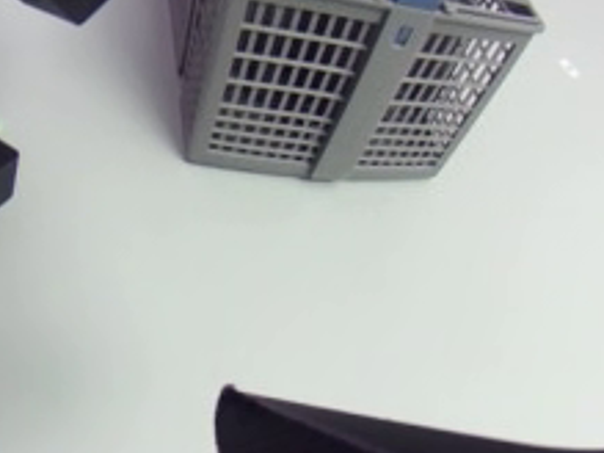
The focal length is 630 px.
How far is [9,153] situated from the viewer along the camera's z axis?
17.3cm

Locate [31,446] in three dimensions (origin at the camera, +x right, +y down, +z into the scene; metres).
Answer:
(-0.099, 0.085, 0.213)

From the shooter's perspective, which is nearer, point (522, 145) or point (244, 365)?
point (244, 365)

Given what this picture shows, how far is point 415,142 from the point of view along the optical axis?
30.9cm

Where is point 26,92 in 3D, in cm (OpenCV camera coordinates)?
(-14.1, -7.2, 30.0)

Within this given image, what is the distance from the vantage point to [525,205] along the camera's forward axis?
1.221ft

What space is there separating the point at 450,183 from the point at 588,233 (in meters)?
0.110

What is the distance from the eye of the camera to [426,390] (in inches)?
11.17

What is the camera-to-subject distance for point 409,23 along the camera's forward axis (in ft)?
0.760

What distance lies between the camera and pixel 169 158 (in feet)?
1.000

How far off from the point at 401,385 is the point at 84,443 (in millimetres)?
142

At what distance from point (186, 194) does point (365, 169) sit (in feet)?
0.301

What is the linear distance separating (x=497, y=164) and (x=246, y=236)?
0.595ft

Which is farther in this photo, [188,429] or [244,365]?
[244,365]

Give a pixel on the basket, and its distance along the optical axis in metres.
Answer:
[315,40], 0.245 metres

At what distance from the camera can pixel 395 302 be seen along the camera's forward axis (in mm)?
303

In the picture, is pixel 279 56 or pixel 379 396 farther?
pixel 379 396

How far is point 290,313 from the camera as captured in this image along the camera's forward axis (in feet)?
0.922
